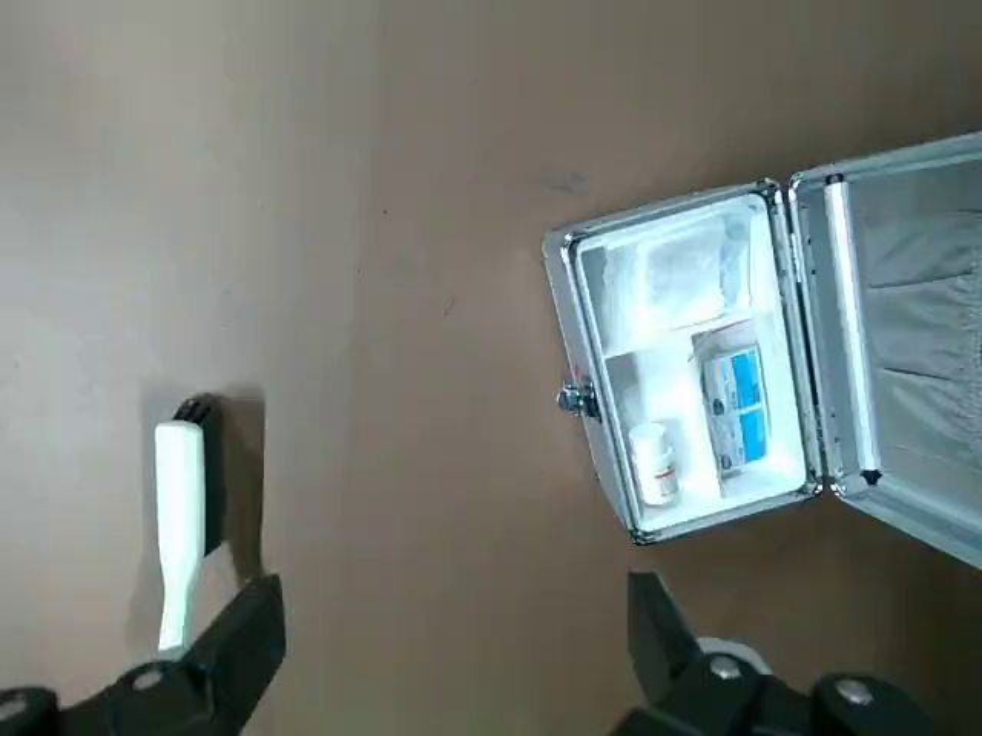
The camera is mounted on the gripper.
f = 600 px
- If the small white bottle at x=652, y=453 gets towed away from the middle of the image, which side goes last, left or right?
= left
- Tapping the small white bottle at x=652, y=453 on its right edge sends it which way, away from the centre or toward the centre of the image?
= toward the centre
